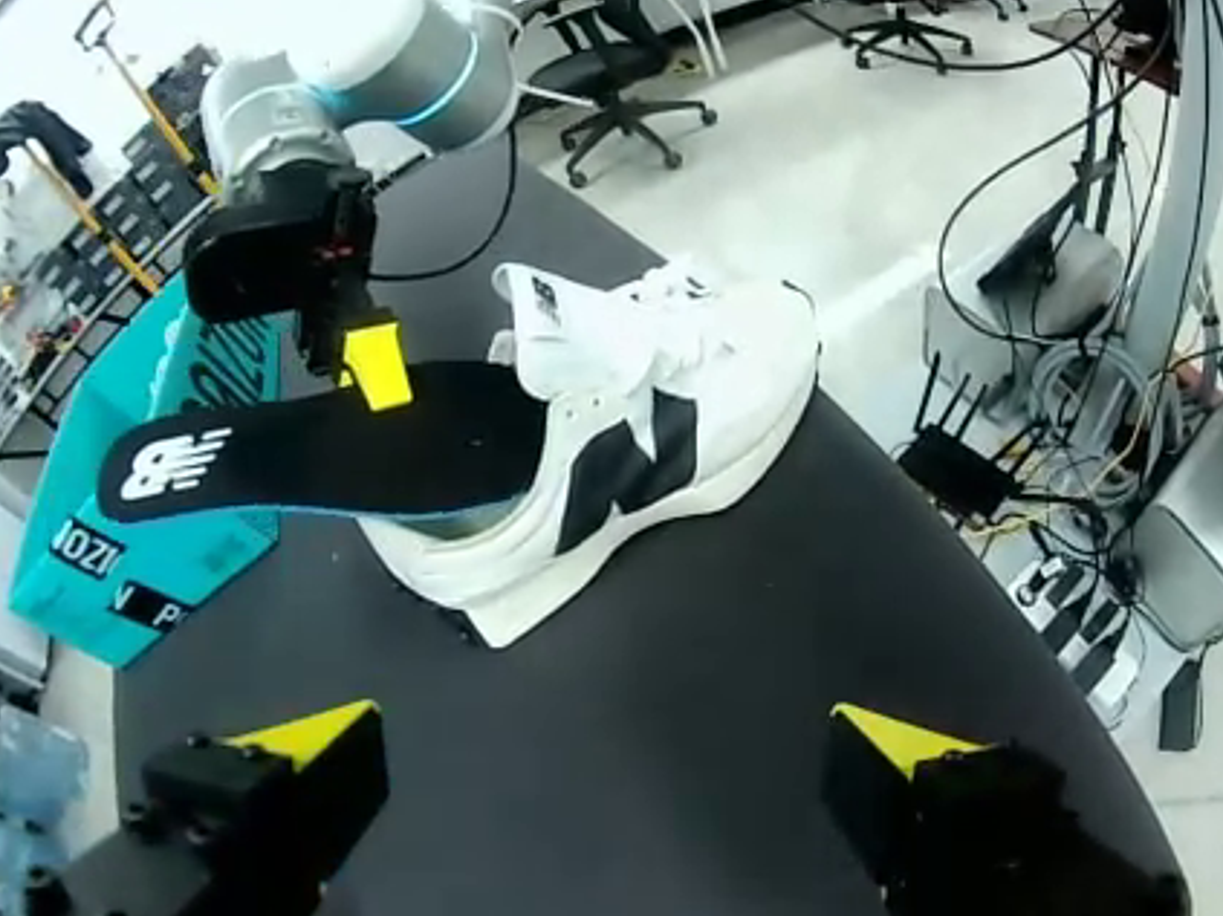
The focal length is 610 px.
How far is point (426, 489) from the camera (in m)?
0.257
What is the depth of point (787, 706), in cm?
27.7
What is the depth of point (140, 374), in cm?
66.1
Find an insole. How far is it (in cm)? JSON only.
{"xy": [455, 452], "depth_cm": 27.4}
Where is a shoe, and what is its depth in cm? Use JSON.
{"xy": [675, 379], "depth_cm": 31.6}
